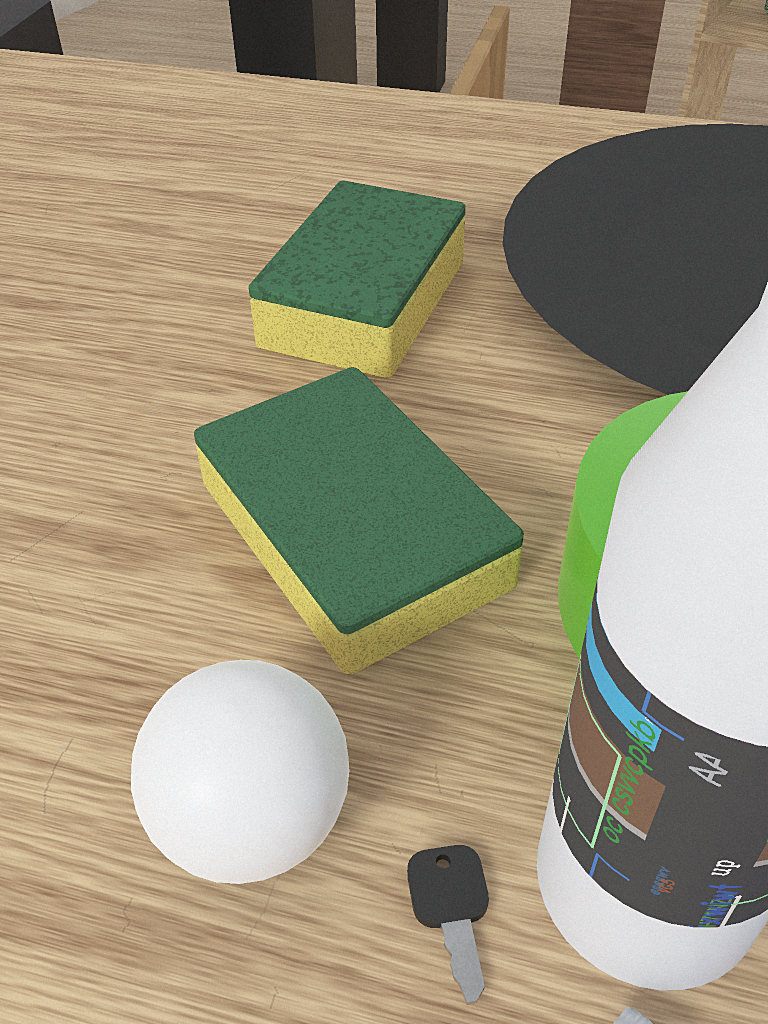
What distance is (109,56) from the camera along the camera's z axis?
3063 mm

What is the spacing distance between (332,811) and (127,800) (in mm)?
72

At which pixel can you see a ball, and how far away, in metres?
[239, 771], 0.234 metres

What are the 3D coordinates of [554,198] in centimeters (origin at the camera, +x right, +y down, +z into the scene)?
(8.6, -15.8, 50.0)

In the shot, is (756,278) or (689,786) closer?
(689,786)

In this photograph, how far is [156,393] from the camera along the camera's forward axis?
41.6 cm

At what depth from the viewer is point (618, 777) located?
197 mm

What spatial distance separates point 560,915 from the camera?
0.25 m

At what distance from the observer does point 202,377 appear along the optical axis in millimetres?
423

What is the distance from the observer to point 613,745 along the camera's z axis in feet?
0.63

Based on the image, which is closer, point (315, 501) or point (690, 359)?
point (315, 501)

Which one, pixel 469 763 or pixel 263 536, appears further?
pixel 263 536

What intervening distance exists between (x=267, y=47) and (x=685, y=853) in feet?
6.87

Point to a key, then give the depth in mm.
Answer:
(452, 907), 260 mm

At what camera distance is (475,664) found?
318mm

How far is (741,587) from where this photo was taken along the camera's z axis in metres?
0.15

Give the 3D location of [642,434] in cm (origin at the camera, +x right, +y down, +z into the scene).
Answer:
(8.4, -2.5, 32.3)

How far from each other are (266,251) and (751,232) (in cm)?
24.2

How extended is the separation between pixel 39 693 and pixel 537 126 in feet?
1.46
